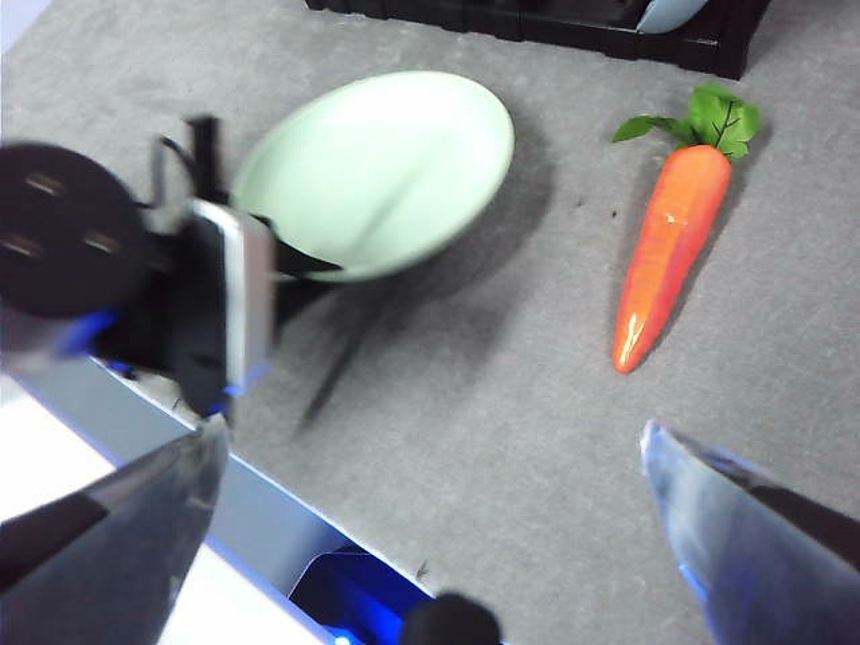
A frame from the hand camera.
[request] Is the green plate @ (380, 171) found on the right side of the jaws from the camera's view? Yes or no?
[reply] No
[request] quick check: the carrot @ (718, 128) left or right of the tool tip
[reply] Right
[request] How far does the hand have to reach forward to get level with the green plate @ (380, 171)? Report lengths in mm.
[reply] Roughly 341 mm
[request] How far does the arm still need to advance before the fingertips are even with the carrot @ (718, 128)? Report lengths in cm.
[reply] Roughly 26.6 cm
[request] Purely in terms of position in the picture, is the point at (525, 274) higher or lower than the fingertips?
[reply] Higher
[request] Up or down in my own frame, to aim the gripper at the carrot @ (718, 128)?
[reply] Up
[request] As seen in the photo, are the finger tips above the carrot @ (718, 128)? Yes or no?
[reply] No
